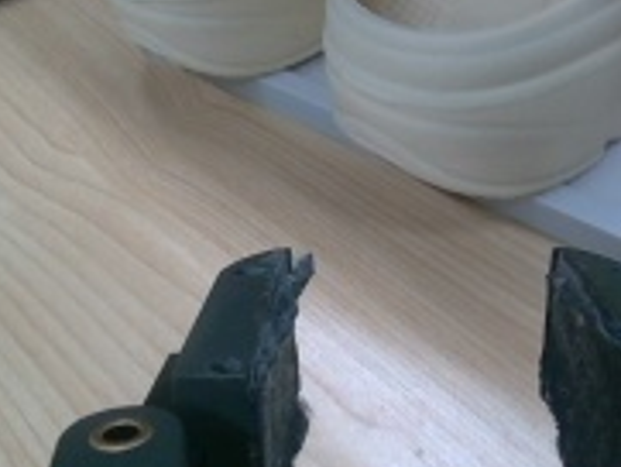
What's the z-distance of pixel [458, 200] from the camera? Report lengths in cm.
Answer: 23.0
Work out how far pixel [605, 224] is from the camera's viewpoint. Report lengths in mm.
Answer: 200
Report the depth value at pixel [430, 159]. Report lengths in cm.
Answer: 19.9
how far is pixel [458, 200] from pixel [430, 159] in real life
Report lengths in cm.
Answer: 3.5
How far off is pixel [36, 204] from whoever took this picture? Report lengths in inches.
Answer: 10.5
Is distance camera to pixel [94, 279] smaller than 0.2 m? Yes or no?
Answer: no
